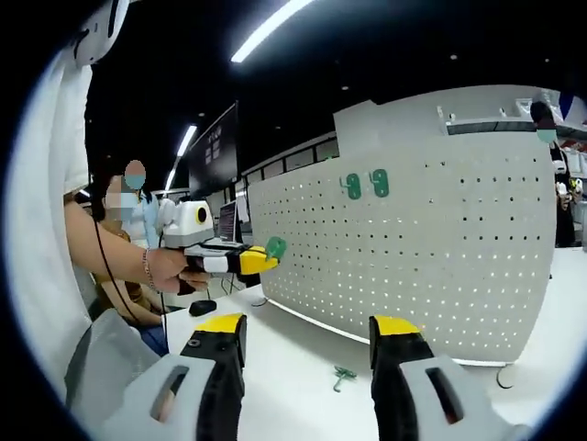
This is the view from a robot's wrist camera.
Query: Is the gap between the camera and pixel (385, 237) smaller than 20 centimeters? Reply YES or NO.
Result: NO.
Query: Say the depth of pixel (390, 106).
Result: 234.7 centimeters.
Query: how far away is pixel (267, 329) from the camera in this shot
Result: 43.7 centimeters.
Query: Relative to the camera, is pixel (256, 84) nearer than pixel (304, 228)? Reply YES or NO.
Result: NO.
Query: Let me know the depth of pixel (332, 339).
Result: 37.4 centimeters.
